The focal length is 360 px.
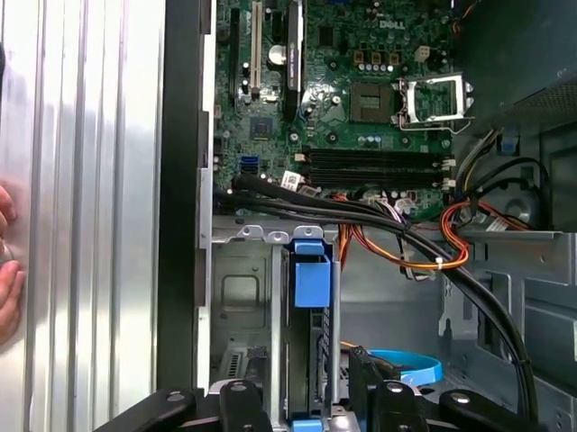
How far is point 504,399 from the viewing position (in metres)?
0.284

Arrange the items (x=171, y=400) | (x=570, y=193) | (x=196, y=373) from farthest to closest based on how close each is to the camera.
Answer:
(x=570, y=193)
(x=196, y=373)
(x=171, y=400)

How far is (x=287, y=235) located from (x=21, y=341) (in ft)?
1.024

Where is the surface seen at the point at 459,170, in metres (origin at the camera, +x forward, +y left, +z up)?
(0.367, -0.177, 0.051)

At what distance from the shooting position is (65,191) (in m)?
0.352

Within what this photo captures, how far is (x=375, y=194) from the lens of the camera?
34.4 cm

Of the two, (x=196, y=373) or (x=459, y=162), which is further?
(x=459, y=162)

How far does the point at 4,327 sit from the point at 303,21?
0.379 meters

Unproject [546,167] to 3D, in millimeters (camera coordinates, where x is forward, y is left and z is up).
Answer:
(373, -273, 55)

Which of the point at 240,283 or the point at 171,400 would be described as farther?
the point at 240,283

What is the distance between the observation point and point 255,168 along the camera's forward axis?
0.342 meters

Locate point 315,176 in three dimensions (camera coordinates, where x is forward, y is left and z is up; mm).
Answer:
(348, -27, 42)

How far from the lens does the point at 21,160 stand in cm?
35.0

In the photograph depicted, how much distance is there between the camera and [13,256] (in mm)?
344

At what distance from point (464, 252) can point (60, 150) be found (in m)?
0.389

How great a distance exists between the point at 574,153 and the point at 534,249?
160 mm

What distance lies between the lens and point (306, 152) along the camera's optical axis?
341 mm

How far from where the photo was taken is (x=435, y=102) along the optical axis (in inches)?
14.32

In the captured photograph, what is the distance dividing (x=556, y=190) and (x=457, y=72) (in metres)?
0.158

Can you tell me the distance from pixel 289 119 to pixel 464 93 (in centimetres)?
17.6

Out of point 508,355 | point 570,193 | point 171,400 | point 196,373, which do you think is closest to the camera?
point 171,400

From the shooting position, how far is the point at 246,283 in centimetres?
35.9

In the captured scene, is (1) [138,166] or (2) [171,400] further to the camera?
(1) [138,166]
